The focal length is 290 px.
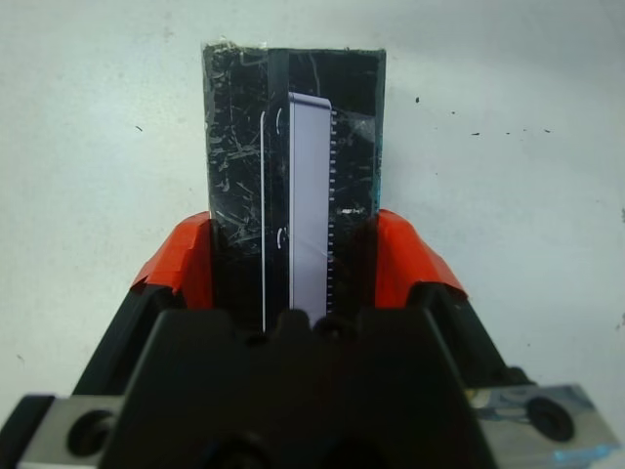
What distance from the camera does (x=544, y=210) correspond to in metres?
0.145

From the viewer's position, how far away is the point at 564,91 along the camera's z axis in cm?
14.9

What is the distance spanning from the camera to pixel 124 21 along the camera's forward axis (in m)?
0.137

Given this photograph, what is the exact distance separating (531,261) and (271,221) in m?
0.132

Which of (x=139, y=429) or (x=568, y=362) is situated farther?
(x=568, y=362)

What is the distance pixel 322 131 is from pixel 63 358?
145mm

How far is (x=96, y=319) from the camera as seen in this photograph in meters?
0.131

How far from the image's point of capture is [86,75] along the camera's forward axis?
0.442 feet

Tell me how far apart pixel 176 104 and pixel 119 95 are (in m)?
0.026

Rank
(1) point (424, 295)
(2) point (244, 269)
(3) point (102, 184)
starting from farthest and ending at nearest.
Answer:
(3) point (102, 184) → (2) point (244, 269) → (1) point (424, 295)

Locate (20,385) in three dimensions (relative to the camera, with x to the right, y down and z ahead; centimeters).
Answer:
(-12.2, 6.2, 12.8)

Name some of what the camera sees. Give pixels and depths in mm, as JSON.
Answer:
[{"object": "lid", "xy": [233, 146], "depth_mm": 98}]

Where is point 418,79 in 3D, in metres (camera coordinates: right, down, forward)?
(0.061, -0.082, 0.144)

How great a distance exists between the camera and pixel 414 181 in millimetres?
142

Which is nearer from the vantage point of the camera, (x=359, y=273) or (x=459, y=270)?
(x=359, y=273)

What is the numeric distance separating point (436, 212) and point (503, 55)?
9.0 centimetres

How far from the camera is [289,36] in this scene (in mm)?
141

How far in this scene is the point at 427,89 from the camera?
0.473 ft
